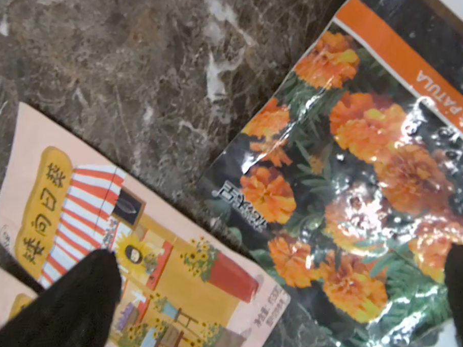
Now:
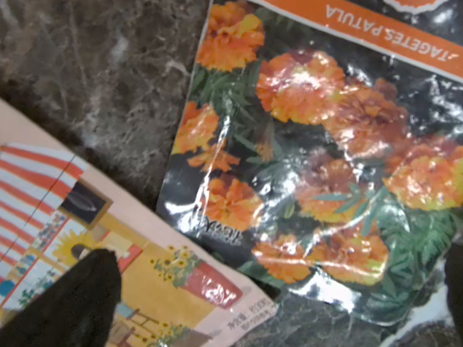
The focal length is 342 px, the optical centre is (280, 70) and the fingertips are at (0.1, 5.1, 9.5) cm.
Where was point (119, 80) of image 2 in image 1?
[150, 138]
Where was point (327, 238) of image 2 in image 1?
[337, 262]
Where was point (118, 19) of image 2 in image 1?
[145, 94]
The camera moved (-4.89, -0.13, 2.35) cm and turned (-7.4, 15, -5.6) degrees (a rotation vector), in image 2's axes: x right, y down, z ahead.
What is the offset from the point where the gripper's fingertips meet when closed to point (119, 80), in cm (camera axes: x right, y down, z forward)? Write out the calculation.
In image 1: (150, 138)
Lens distortion: small
Without the rotation = (150, 138) rotated by (7.4, -15, 5.6) degrees = (32, 80)
Disparity in x = 32 - 119 = -87 px
Pixels from centre = 32 - 280 = -248 px
Depth = (focal length * move right - pixels from centre * move ahead) / disparity = (342 * (-4.89) - (-248) * 2.35) / (-87) = (-1672.38 - (-582.8)) / (-87) = -1089.58 / (-87) = 12.5 cm
Right of the camera = (x - centre x) * depth / focal length = (119 - 280) * 12.5 / 342 = -5.9 cm
Down from the camera = (y - centre y) * depth / focal length = (80 - 70) * 12.5 / 342 = 0.4 cm
Offset = (right, down, depth) - fingertips = (-5.9, 0.4, 12.5) - (0.1, 5.1, 9.5) = (-6.0, -4.7, 3.0) cm
Between the fingers? no
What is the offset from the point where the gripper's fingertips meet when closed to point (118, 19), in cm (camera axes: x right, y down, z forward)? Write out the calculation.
In image 1: (145, 94)
Lens distortion: small
Without the rotation = (145, 94) rotated by (7.4, -15, 5.6) degrees = (26, 30)
Disparity in x = 26 - 118 = -92 px
Pixels from centre = 26 - 280 = -254 px
Depth = (focal length * move right - pixels from centre * move ahead) / disparity = (342 * (-4.89) - (-254) * 2.35) / (-92) = (-1672.38 - (-596.9)) / (-92) = -1075.48 / (-92) = 11.7 cm
Right of the camera = (x - centre x) * depth / focal length = (118 - 280) * 11.7 / 342 = -5.5 cm
Down from the camera = (y - centre y) * depth / focal length = (19 - 70) * 11.7 / 342 = -1.7 cm
Offset = (right, down, depth) - fingertips = (-5.5, -1.7, 11.7) - (0.1, 5.1, 9.5) = (-5.6, -6.8, 2.2) cm
Between the fingers? no
